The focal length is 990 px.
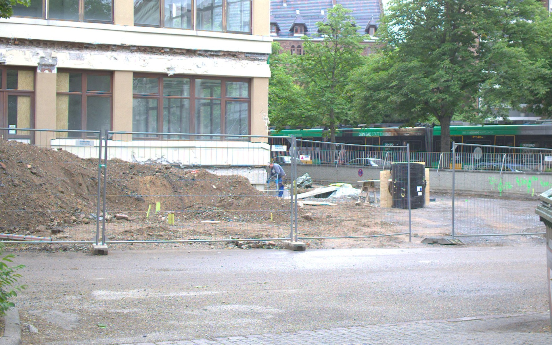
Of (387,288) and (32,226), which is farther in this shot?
(32,226)

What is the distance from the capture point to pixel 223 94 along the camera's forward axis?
1521 inches

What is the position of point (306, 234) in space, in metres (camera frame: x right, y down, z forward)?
(0.67, 1.36, 20.59)

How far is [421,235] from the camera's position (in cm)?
2200

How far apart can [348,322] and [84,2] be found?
3422 cm

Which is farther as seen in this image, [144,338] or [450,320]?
[450,320]

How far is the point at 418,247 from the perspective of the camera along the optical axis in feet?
60.5

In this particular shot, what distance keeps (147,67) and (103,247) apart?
848 inches

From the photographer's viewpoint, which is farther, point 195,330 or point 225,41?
point 225,41

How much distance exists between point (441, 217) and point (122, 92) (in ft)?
46.6

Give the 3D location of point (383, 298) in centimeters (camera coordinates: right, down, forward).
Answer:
(127, 149, 1142)

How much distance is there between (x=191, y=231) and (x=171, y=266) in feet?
16.4

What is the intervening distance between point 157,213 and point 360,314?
1363 centimetres

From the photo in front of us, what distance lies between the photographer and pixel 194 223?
74.9 feet

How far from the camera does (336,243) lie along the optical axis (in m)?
19.0

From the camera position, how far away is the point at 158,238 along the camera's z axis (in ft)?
60.9

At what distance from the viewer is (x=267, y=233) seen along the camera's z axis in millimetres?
20221

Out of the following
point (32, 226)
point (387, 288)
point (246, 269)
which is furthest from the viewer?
point (32, 226)

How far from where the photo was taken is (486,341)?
8898 mm

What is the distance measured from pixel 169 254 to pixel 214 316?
6507mm

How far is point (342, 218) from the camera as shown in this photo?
25635 millimetres

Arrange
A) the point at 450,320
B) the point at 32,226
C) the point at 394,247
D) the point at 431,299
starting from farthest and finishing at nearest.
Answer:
the point at 32,226 > the point at 394,247 > the point at 431,299 > the point at 450,320

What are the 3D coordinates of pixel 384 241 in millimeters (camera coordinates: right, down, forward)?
(2173, 1418, 19449)
